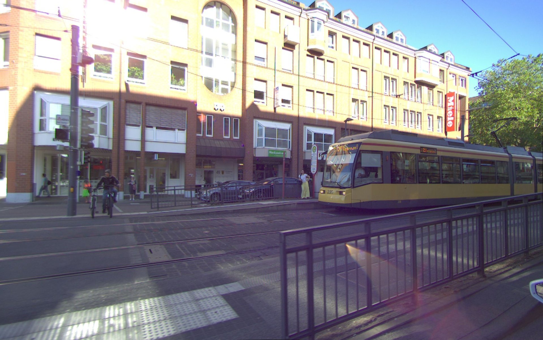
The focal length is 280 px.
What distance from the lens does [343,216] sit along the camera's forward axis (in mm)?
10817

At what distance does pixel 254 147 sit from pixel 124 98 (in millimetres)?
10285

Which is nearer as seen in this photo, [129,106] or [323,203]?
[323,203]

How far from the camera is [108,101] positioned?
18.9m

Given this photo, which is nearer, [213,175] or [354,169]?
[354,169]

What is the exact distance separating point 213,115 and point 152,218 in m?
15.2

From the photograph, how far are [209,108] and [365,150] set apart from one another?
15.6m

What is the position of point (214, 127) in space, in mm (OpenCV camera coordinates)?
(-4950, -3581, 23258)

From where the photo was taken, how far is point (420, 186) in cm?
1239

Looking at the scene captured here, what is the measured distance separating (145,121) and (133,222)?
13259 millimetres

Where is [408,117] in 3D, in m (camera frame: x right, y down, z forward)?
(16.70, -6.47, 34.57)

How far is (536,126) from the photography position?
4197 cm

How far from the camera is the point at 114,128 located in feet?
61.9

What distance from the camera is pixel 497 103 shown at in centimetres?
4463

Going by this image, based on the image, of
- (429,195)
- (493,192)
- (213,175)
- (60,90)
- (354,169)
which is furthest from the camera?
(213,175)

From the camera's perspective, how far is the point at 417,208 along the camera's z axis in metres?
13.1

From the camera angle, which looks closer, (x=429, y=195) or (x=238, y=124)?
(x=429, y=195)

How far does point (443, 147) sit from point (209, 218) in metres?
11.4

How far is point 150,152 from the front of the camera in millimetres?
22852

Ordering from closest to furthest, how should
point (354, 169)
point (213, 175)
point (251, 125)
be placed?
1. point (354, 169)
2. point (251, 125)
3. point (213, 175)

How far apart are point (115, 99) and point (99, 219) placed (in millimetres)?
12955

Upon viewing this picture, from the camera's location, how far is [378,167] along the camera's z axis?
11417 mm

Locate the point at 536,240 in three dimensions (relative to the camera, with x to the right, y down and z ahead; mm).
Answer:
(4518, 1132, 4781)
